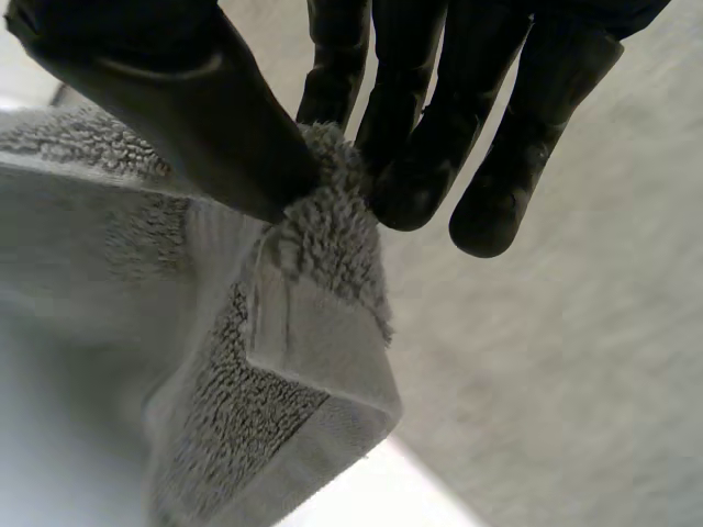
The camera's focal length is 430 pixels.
The estimated depth of pixel column 579, row 232 from the camera is 57.4 cm.
Pixel column 642, row 314 sits 55.3 cm from the camera.
In this image, pixel column 398, row 298 is behind pixel column 582, row 141 by roughly 9.3 cm.
